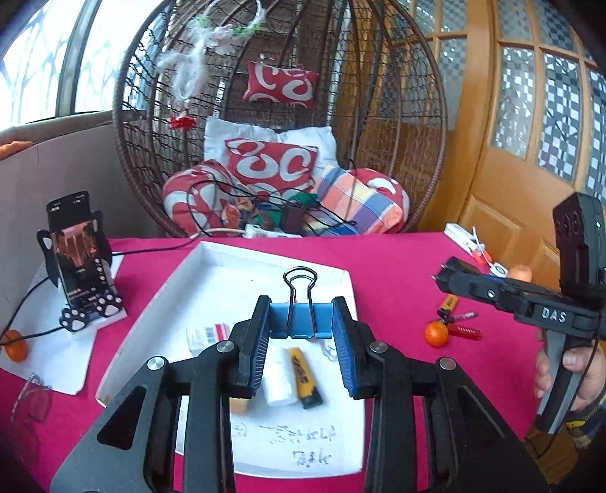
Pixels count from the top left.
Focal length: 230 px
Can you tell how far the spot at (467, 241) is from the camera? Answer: Approx. 0.606 metres
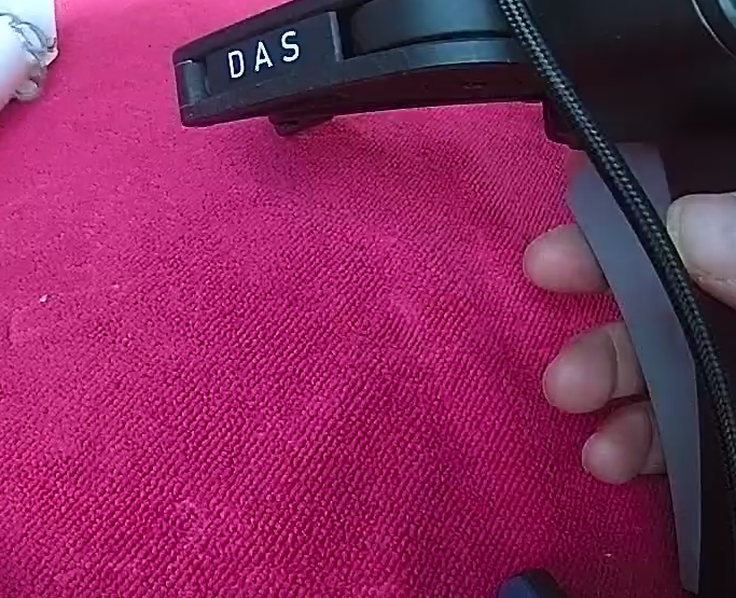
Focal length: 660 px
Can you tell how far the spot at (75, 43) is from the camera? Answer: Approx. 0.236 metres
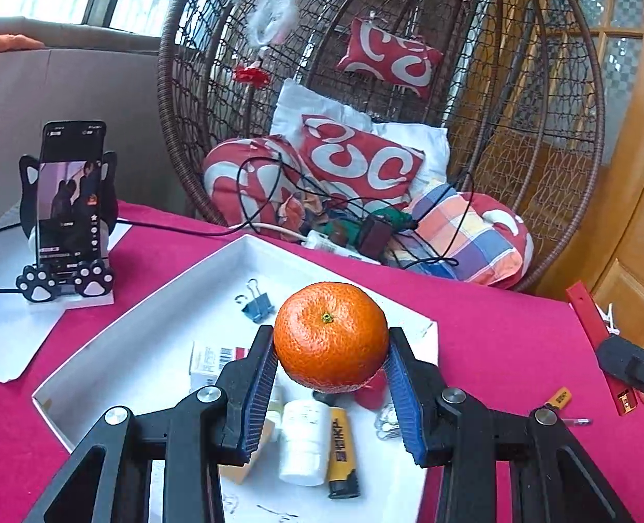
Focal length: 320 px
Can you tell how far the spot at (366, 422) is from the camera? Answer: Approx. 0.250 metres
